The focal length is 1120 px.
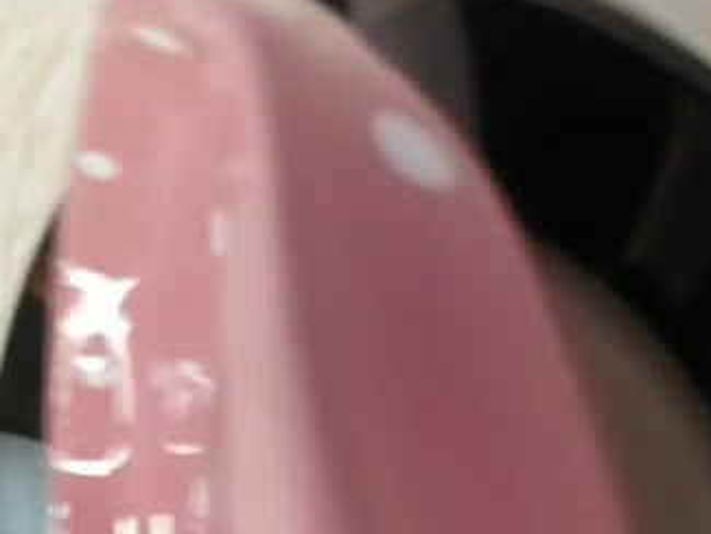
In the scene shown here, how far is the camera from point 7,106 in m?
0.310

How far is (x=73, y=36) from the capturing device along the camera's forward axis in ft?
0.945

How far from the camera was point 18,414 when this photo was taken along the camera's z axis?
23.8cm

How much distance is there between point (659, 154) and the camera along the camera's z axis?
0.132 metres

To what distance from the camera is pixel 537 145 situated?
0.482 feet

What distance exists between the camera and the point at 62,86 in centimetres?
29.1

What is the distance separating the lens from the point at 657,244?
0.134 metres

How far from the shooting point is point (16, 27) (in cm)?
30.8

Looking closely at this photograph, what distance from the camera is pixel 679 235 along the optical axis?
0.132 m
